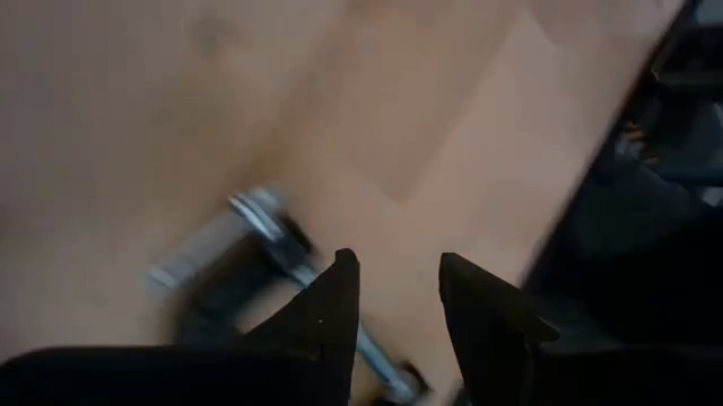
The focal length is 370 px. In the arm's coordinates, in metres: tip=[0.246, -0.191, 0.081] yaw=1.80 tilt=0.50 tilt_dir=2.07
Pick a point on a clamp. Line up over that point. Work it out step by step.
Clamp: pixel (266, 254)
Going straight down, the gripper lands at: (302, 210)
Gap right in the image ≈ -0.020 m
Gap up in the image ≈ -0.020 m
Image right, in the arm's axes = (cos(yaw), sin(yaw)) = (cos(1.80), sin(1.80)) = (-0.227, 0.974)
Image up, in the arm's axes = (-sin(yaw), cos(yaw)) = (-0.974, -0.227)
Move = gap right × image right + gap up × image up = -0.020 × (-0.227, 0.974) + (-0.020) × (-0.974, -0.227) = (0.024, -0.015) m
Target = tip + move = (0.246, -0.191) + (0.024, -0.015) = (0.270, -0.206) m
Length of the move = √(0.024² + (-0.015)²) = 0.028 m
Lined up already (within 0.02 m)? 0.028 ≥ 0.02, so no
